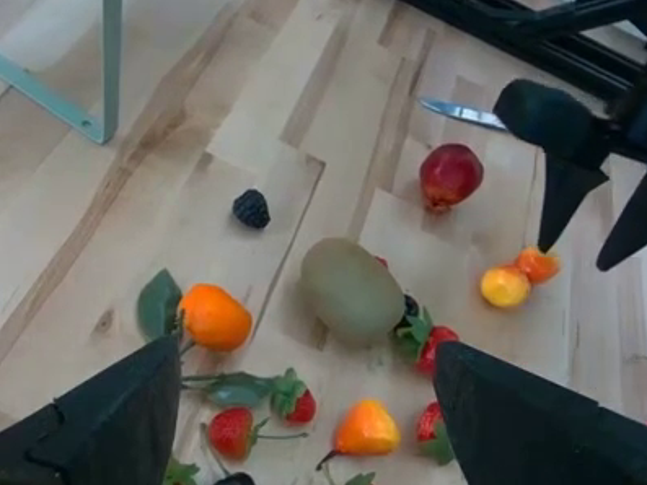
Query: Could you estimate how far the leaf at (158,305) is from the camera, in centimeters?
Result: 31.6 centimeters.
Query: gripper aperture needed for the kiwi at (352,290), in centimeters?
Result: 7.3 centimeters.
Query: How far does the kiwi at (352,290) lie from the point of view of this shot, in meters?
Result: 0.318 meters.
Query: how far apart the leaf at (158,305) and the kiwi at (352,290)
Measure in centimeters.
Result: 11.7 centimeters.
